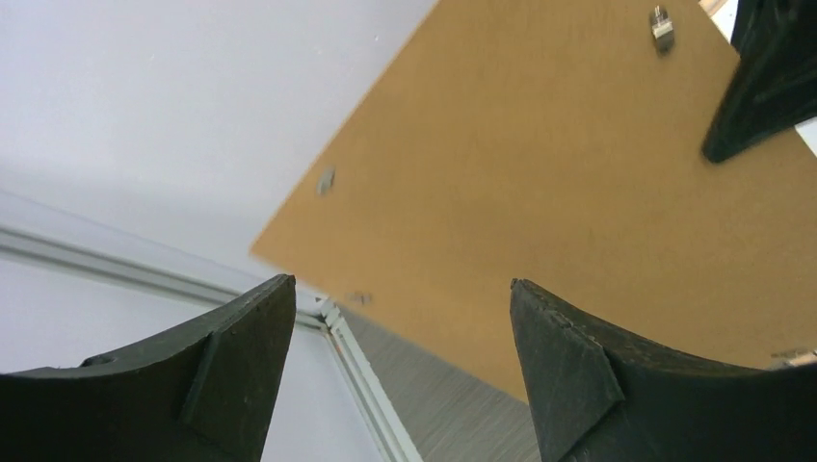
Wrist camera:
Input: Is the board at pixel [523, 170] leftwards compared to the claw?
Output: No.
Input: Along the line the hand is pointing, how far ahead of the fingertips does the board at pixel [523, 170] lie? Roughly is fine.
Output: Around 11 centimetres.
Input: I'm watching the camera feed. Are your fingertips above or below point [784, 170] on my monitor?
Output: Below.
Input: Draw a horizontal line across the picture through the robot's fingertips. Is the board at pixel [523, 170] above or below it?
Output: Above.
